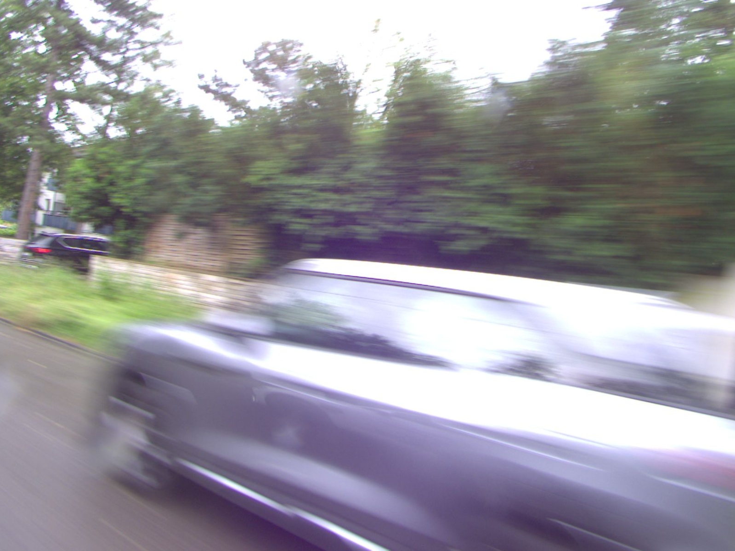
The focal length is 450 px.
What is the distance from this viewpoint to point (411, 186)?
7.77m

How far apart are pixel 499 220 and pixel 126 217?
1231cm

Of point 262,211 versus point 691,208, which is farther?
point 262,211

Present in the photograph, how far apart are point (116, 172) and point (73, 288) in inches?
218

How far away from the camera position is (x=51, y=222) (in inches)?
1436

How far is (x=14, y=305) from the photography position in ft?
28.1

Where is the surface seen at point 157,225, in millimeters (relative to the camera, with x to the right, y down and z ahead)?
(-6423, -1456, 14056)

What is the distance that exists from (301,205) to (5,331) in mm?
5532

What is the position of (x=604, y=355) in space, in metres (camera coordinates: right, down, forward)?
(0.98, 0.32, 1.84)

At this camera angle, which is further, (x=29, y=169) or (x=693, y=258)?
(x=29, y=169)

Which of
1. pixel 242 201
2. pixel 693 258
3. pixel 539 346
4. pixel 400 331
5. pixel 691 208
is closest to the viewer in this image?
pixel 539 346

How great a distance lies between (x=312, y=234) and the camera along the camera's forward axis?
9926mm

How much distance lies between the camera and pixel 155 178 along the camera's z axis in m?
11.7

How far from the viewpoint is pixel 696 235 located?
6503 millimetres

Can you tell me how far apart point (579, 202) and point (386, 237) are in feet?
13.3

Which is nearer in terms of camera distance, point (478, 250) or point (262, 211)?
point (478, 250)

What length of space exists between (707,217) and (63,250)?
18.8m

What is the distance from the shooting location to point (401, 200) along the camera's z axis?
818 centimetres

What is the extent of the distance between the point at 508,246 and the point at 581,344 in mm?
6551

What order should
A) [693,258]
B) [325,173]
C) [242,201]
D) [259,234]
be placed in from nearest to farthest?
[693,258] → [325,173] → [242,201] → [259,234]

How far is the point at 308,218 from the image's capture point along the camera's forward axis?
10.1 meters

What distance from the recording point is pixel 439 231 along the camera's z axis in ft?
25.5

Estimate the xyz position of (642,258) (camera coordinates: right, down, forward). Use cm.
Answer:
(409, -25, 665)
